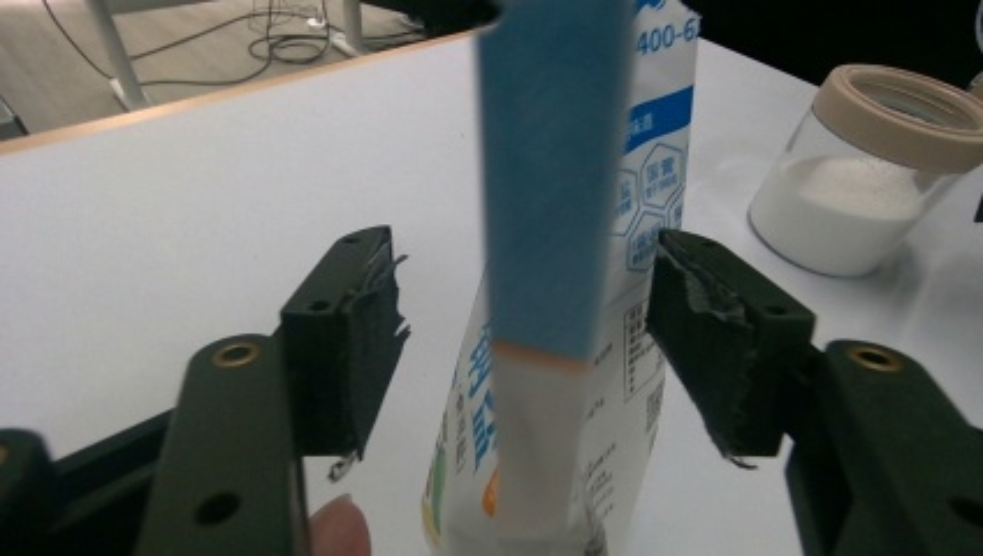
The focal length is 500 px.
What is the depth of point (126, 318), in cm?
21.2
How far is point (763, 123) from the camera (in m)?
0.415
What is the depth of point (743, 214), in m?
0.321
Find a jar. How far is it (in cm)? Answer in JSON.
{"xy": [886, 144], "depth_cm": 23.3}
